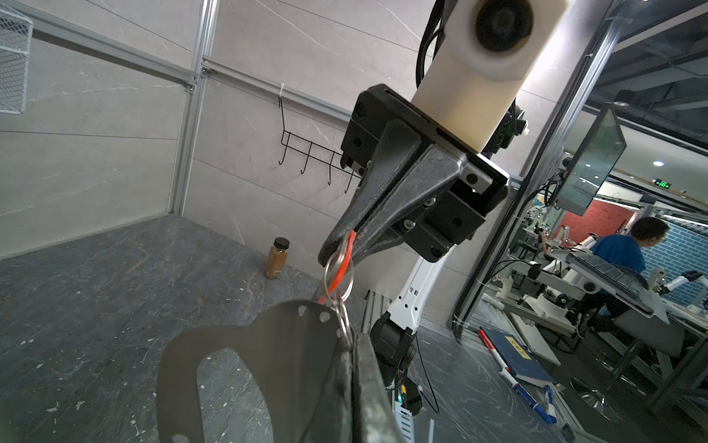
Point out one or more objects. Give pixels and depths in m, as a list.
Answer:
- red-tagged key [342,264]: 0.096 m

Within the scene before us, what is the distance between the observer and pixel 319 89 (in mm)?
740

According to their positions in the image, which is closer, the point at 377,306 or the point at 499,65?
the point at 499,65

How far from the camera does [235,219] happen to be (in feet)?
2.867

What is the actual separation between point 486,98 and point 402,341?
1.438 feet

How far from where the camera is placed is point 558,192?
0.524 meters

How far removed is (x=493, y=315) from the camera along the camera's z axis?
0.987 meters

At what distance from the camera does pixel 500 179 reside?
0.475 ft

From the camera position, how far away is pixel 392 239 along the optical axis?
0.491 ft

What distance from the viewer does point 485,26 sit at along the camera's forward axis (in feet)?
0.310

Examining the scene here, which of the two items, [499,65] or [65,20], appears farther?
[65,20]

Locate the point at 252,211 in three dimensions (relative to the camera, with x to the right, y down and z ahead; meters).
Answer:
(-0.352, 0.004, 0.859)

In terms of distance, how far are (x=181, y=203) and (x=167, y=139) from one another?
21.5 cm

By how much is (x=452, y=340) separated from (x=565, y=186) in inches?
19.47

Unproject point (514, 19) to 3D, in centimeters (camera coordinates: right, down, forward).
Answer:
(5.7, -6.3, 8.8)

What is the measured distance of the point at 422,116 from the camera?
0.147 metres

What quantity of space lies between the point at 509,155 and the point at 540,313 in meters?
0.815

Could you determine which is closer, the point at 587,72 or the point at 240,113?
the point at 587,72
